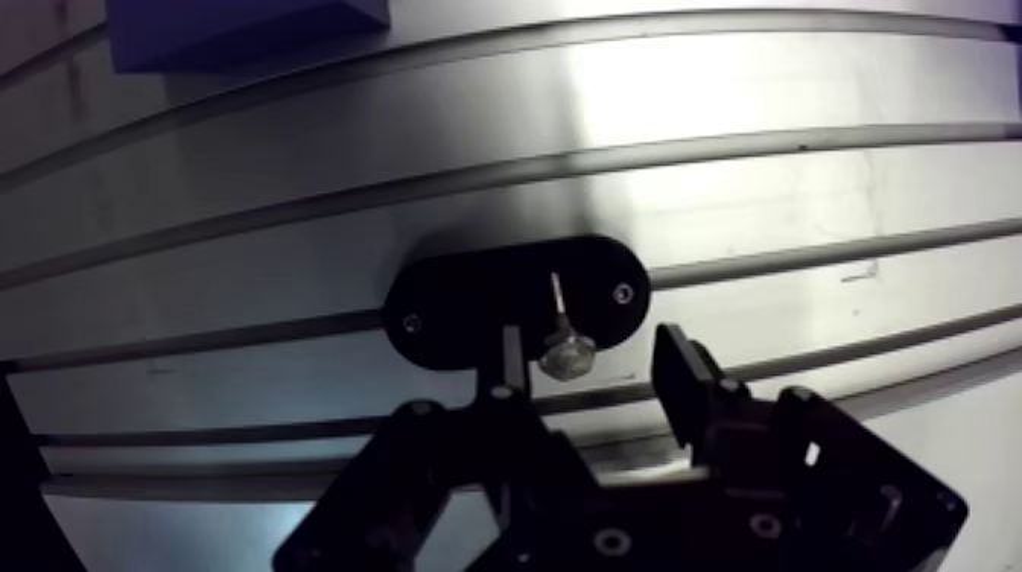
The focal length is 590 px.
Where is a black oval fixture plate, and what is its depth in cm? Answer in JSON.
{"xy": [510, 305], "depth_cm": 22.0}
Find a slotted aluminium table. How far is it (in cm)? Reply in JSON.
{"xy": [732, 198], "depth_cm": 21.6}
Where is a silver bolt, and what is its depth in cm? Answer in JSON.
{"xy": [566, 356], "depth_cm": 18.4}
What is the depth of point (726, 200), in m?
0.22
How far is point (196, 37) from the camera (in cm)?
13.5
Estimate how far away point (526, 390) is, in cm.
14.1
